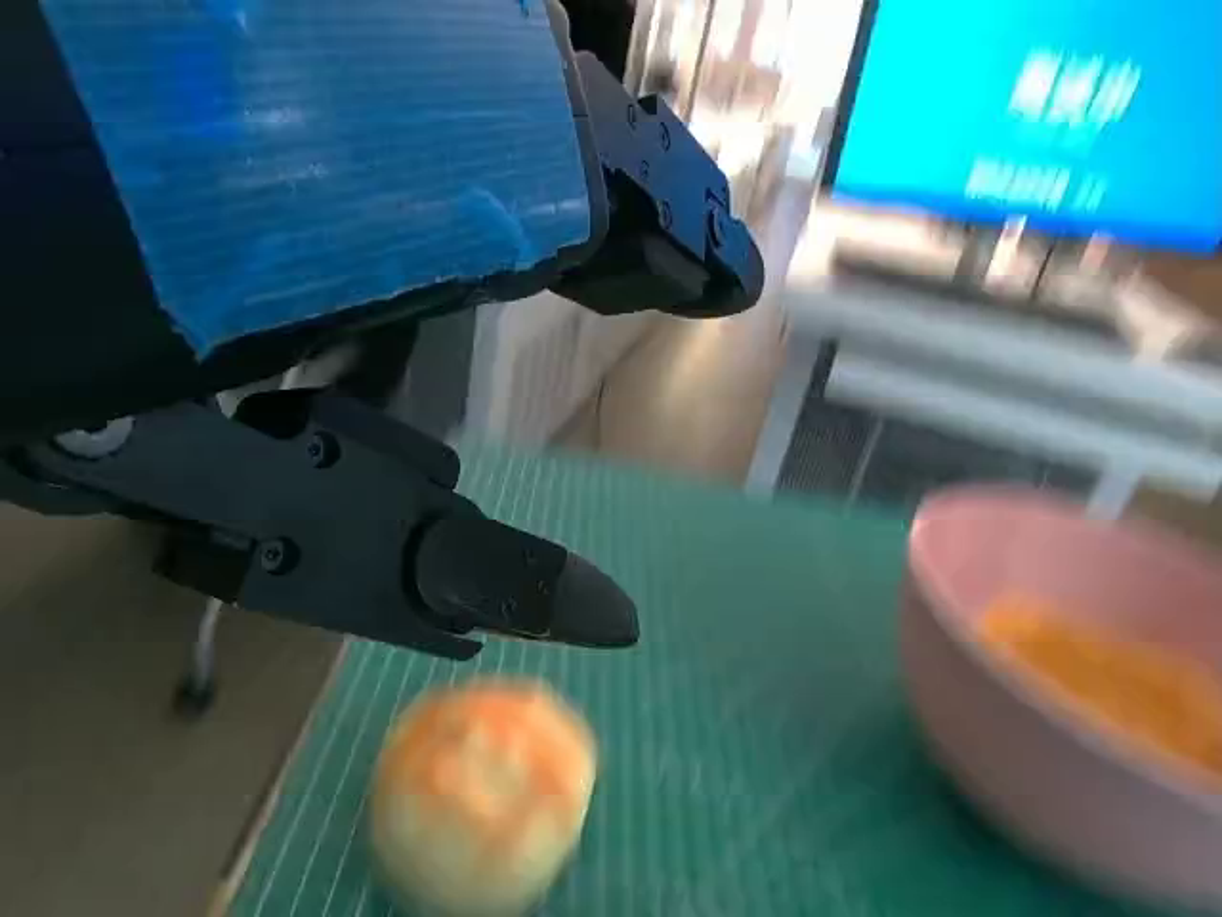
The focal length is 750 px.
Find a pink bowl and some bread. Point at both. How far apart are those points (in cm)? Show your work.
Pink bowl: at (1083, 801), depth: about 23.4 cm
Bread: at (482, 788), depth: about 22.2 cm
Offset in the image plane: about 18.8 cm
Depth offset = 23.4 - 22.2 = 1.2 cm
Distance = sqrt(offset in the image plane^2 + depth offset^2) = sqrt(18.8^2 + 1.2^2) = 18.8 cm
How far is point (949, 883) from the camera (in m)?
0.282
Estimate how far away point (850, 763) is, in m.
0.327
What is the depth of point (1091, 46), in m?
0.863
